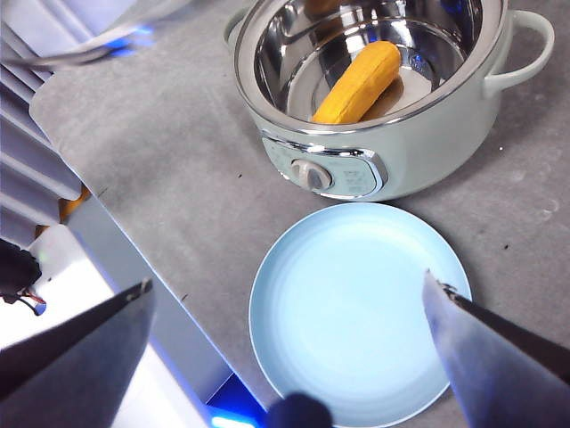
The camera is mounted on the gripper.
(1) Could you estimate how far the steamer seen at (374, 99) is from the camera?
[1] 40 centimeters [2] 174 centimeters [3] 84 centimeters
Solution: 1
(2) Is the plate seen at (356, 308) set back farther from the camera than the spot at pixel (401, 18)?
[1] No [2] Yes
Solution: 1
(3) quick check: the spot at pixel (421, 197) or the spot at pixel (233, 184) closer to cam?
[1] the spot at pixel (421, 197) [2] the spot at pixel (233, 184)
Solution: 1
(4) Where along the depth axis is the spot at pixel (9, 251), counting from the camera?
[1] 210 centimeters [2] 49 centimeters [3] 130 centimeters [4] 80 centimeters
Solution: 2
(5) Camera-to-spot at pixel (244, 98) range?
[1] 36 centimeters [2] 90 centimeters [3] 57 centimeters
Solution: 1
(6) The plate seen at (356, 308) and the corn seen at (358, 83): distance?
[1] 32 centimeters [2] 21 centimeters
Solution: 2
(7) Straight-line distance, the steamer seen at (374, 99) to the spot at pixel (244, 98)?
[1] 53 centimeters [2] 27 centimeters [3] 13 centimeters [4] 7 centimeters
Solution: 3
